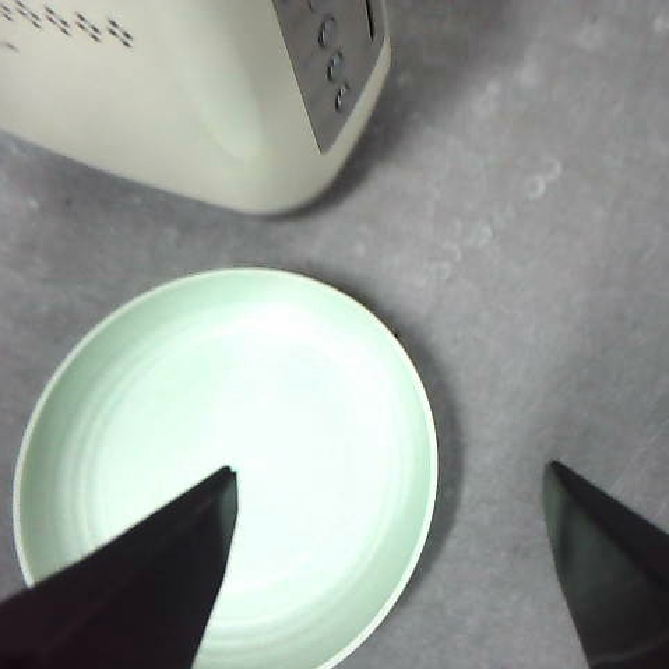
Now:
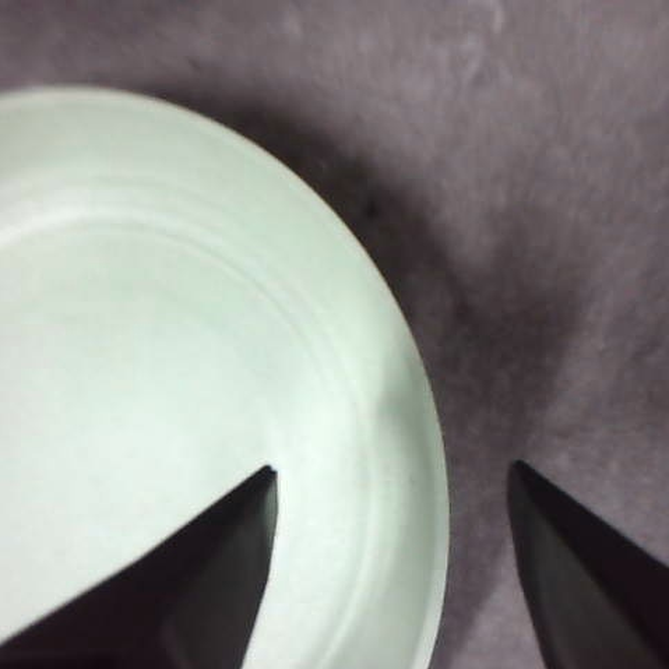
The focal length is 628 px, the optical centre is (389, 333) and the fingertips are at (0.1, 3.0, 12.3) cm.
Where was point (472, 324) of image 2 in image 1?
[446, 390]
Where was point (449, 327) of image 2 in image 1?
[435, 391]
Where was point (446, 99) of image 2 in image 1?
[433, 287]
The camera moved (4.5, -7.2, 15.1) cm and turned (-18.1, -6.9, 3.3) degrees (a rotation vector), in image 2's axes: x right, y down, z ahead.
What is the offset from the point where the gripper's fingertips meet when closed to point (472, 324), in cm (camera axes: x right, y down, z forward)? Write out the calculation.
Match in image 1: (446, 390)
Lens distortion: small
Corrected for the turn = (446, 390) rotated by (18.1, 6.9, -3.3) degrees = (524, 182)
Disparity in y = 182 - 324 = -142 px
Pixels from centre = 182 - 333 = -151 px
Depth = (focal length · move down - pixels from centre · move ahead) / disparity = (628 · (-7.2) - (-151) · 15.1) / (-142) = (-4521.6 - (-2280.1)) / (-142) = -2241.5 / (-142) = 15.8 cm
Right of the camera = (x - centre x) · depth / focal length = (472 - 389) · 15.8 / 628 = 2.1 cm
Down from the camera = (y - centre y) · depth / focal length = (324 - 333) · 15.8 / 628 = -0.2 cm
From the fingertips = (right, down, depth) - fingertips = (2.1, -0.2, 15.8) - (0.1, 3.0, 12.3) = (2.0, -3.2, 3.5) cm
Is that point where the fingertips would close? no
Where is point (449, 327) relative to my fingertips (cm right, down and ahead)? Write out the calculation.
Match in image 1: (435, 391)
Lens distortion: small
Corrected for the turn = (435, 391) rotated by (18.1, 6.9, -3.3) degrees = (512, 184)
Disparity in y = 184 - 327 = -143 px
Pixels from centre = 184 - 333 = -149 px
Depth = (focal length · move down - pixels from centre · move ahead) / disparity = (628 · (-7.2) - (-149) · 15.1) / (-143) = (-4521.6 - (-2249.9)) / (-143) = -2271.7 / (-143) = 15.9 cm
Right of the camera = (x - centre x) · depth / focal length = (449 - 389) · 15.9 / 628 = 1.5 cm
Down from the camera = (y - centre y) · depth / focal length = (327 - 333) · 15.9 / 628 = -0.2 cm
From the fingertips = (right, down, depth) - fingertips = (1.5, -0.2, 15.9) - (0.1, 3.0, 12.3) = (1.4, -3.2, 3.6) cm
Is that point where the fingertips would close? no
